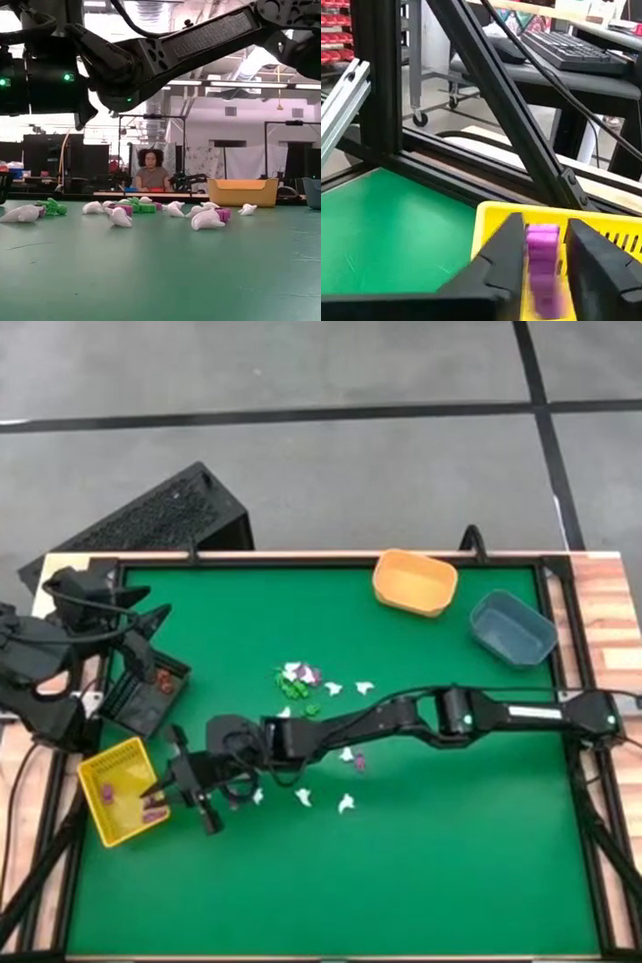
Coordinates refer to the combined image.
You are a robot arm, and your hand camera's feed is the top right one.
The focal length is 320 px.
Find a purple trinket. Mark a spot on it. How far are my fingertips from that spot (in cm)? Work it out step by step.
Where the fingertips would meet: pixel (546, 231), depth ≈ 10.9 cm
Purple trinket: pixel (541, 257), depth ≈ 10.6 cm
Ahead = object depth − fingertip depth = 10.6 − 10.9 = -0.3 cm
Right of the fingertips ≈ -0.2 cm
Down from the fingertips ≈ 0.8 cm
Total distance = √(ahead² + right² + down²) = √((-0.3)² + (-0.2)² + 0.8²) = 0.9 cm
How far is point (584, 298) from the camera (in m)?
0.09
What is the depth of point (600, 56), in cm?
65.0
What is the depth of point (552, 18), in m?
1.64
